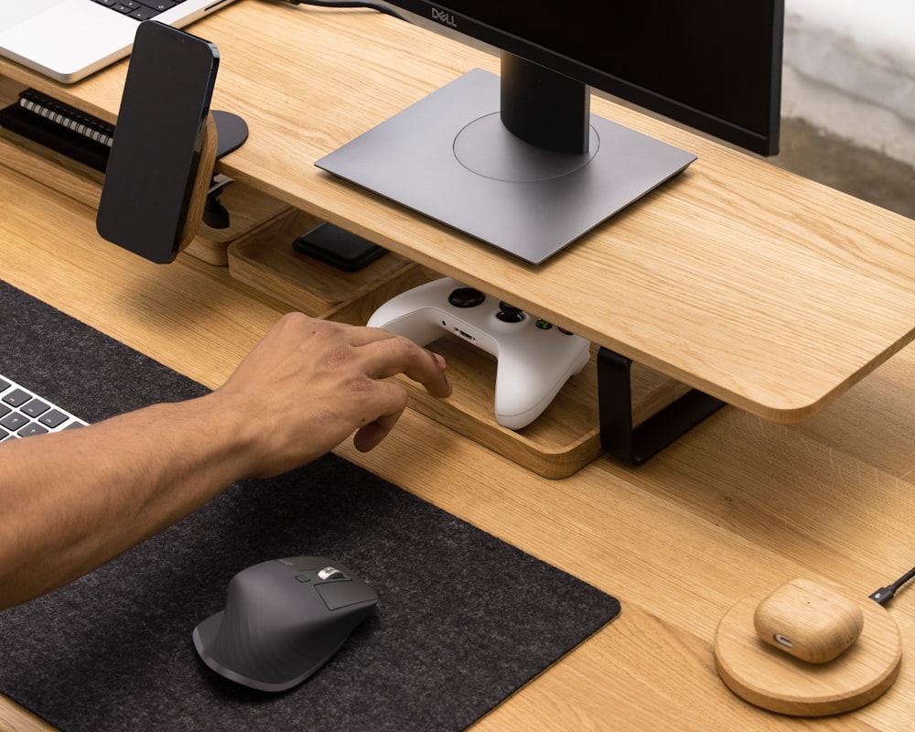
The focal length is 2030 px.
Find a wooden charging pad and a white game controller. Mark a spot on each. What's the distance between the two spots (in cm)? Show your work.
Wooden charging pad: at (802, 676), depth ~ 113.2 cm
White game controller: at (496, 336), depth ~ 132.8 cm
Difference across the image ~ 25.4 cm
Depth difference = 132.8 - 113.2 = 19.6 cm
Distance = sqrt(difference across the image**2 + depth difference**2) = sqrt(25.4**2 + 19.6**2) = 32.1 cm
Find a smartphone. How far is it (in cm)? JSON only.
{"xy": [158, 143], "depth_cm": 138.7}
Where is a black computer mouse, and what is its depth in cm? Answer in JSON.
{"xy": [284, 620], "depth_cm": 113.3}
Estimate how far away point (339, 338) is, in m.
1.287
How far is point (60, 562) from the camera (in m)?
1.133
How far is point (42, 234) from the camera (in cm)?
148.3
